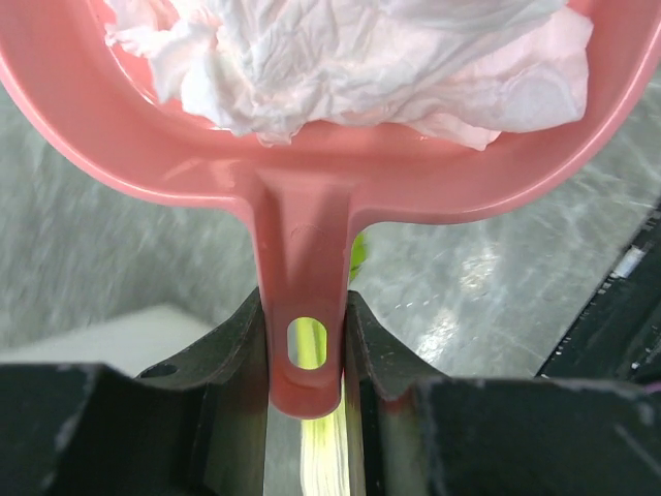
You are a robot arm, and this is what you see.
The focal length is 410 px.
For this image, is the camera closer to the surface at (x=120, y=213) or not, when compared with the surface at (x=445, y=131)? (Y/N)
N

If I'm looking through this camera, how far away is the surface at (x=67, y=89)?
10.0 cm

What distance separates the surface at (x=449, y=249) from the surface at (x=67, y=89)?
31.6 cm

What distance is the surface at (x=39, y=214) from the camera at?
44.7 cm

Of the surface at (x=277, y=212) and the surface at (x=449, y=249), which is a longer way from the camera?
the surface at (x=449, y=249)

